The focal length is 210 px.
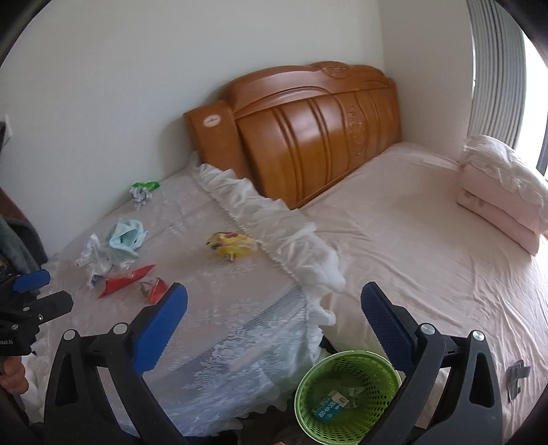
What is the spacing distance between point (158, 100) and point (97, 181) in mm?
331

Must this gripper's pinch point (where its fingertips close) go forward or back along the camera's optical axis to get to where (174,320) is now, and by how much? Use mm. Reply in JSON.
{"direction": "back", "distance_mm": 39}

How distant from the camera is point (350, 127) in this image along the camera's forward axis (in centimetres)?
90.6

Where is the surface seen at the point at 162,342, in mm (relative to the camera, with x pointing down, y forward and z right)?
(53, 75, -50)

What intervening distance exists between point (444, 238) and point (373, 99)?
871mm

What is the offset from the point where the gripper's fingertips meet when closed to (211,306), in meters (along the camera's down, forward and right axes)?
(0.082, 0.156, -0.091)

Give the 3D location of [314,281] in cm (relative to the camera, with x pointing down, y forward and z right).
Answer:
(8.2, 29.8, 6.0)

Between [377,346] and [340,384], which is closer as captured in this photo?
[377,346]

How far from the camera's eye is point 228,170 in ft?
1.846

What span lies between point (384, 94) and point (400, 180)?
0.628 meters

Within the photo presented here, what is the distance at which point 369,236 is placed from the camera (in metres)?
0.730

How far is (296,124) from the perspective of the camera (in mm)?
735

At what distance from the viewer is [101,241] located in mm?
449

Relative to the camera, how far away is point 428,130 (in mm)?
1133

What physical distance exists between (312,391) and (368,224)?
649 mm

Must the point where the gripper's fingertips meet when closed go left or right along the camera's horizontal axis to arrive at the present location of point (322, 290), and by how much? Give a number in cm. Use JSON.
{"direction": "right", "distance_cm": 7.6}

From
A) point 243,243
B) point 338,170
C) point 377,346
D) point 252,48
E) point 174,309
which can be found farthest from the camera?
point 338,170

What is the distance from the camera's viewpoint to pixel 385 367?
1.270 ft

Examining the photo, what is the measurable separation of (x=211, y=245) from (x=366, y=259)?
53.3 cm

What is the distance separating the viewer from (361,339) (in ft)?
1.602

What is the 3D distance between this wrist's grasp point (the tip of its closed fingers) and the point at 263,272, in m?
0.193

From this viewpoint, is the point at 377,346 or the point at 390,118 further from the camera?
the point at 390,118

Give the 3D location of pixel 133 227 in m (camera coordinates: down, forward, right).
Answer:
(0.003, 0.404, -0.316)

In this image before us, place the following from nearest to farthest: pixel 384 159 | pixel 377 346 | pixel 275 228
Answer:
pixel 275 228 → pixel 377 346 → pixel 384 159

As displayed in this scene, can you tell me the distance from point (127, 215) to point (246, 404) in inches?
25.03

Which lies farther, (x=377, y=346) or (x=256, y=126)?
(x=256, y=126)

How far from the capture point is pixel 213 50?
0.525 metres
